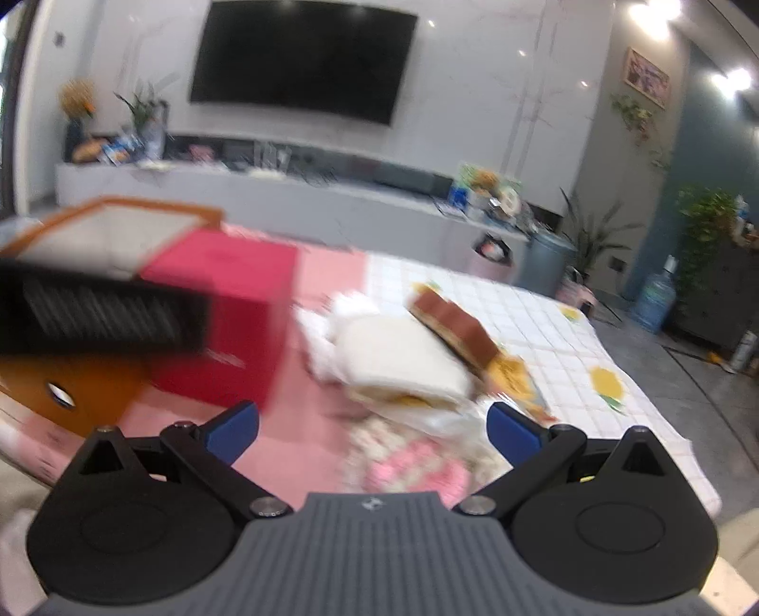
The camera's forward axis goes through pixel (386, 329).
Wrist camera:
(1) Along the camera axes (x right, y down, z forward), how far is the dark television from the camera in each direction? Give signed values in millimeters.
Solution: (-277, -1384, 1480)
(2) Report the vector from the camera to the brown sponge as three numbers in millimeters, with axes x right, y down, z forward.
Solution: (80, 11, 328)
